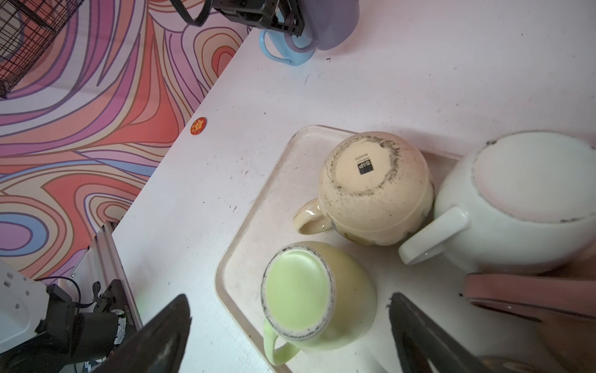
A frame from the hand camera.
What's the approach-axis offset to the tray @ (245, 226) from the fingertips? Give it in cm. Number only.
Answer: 19.6
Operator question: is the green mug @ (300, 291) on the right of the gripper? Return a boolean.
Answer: True
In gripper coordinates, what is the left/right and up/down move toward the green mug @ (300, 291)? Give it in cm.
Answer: right: 1.1; down: 3.8
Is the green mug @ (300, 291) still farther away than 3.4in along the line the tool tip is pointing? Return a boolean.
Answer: False
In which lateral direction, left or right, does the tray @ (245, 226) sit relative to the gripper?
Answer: left
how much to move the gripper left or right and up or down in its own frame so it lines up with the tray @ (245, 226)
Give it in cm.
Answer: left: 5.8; down: 10.7
